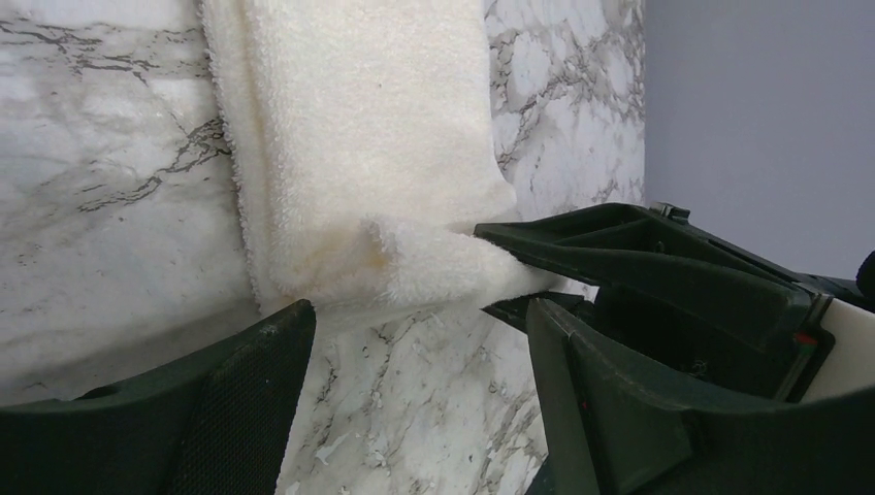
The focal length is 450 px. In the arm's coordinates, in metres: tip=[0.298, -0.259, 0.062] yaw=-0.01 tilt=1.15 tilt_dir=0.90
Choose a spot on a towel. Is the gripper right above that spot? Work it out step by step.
Towel: at (351, 77)
Going straight down, the gripper lands at: (376, 302)
Error right in the picture ≈ 0.005 m (as if seen from straight overhead; perspective puts the point's pixel left of the landing spot)
Error up in the picture ≈ 0.083 m
Picture right, in the arm's axes = (cos(yaw), sin(yaw)) = (cos(-0.01), sin(-0.01)) = (1.000, -0.010)
Picture up, in the arm's axes = (-sin(yaw), cos(yaw)) = (0.010, 1.000)
Move = error right * picture right + error up * picture up = 0.005 * (1.000, -0.010) + 0.083 * (0.010, 1.000) = (0.006, 0.083) m
Target = tip + move = (0.298, -0.259) + (0.006, 0.083) = (0.304, -0.176) m
Length of the move = sqrt(0.006^2 + 0.083^2) = 0.083 m
Lined up (within 0.02 m)? 0.083 >= 0.02, so no
